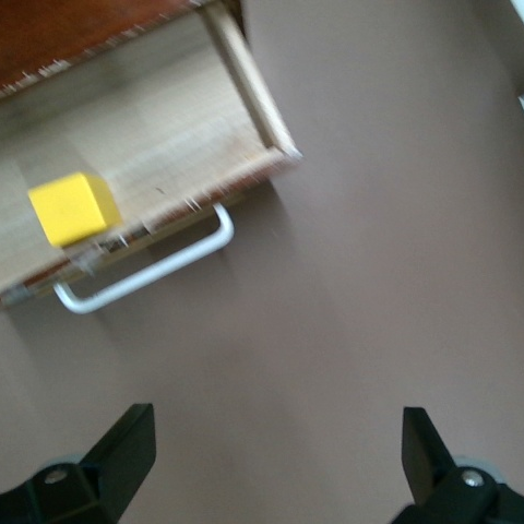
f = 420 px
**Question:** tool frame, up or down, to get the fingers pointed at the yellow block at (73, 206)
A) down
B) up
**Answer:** B)

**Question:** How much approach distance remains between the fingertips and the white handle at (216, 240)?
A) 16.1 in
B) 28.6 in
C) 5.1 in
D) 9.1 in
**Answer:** D)

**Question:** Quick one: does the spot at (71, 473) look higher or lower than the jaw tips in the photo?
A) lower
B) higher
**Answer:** A)

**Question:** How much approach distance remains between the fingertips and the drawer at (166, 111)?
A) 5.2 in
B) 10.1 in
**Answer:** B)

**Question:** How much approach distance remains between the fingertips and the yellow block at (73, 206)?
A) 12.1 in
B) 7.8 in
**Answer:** B)

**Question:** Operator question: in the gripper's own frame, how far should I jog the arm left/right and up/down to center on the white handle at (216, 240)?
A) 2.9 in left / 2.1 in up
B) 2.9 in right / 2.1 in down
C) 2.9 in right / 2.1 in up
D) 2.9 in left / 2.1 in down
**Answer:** A)

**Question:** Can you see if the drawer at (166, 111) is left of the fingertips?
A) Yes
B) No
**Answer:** A)

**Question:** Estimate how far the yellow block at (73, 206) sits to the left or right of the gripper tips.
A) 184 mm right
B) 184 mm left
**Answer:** B)

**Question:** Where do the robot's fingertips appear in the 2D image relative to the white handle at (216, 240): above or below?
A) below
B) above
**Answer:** A)

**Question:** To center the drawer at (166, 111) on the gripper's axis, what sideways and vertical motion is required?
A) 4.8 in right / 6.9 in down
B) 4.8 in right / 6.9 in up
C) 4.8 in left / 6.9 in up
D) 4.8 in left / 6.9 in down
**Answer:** C)

